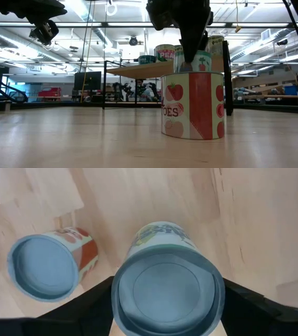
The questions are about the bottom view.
Operator: How far into the scene is the blue-topped can at pixel column 166, row 295, counting from the camera (centimetres)? A rough figure will do. Tell me briefly.
Robot: Approximately 10cm.
Operator: Looking at this photo, what's the depth of the spot at pixel column 282, row 180 (centimetres)? A rough figure will do. Tell me briefly.
Robot: 17cm.
Operator: Estimate the distance between the camera and the spot at pixel column 11, row 301. Answer in centimetres. A rough figure will do. Tell me briefly.
Robot: 23cm.
Operator: Quick check: how far is the spot at pixel column 151, row 244 from the spot at pixel column 167, row 335 (centimetres)? A rough figure will do. Tell me briefly.
Robot: About 6cm apart.
Operator: Measure the straight-line distance from the spot at pixel column 187, row 319 to the spot at pixel column 196, row 198. Answer in centimetres. A rough figure will do. Tell me briefly.
Robot: Around 13cm.
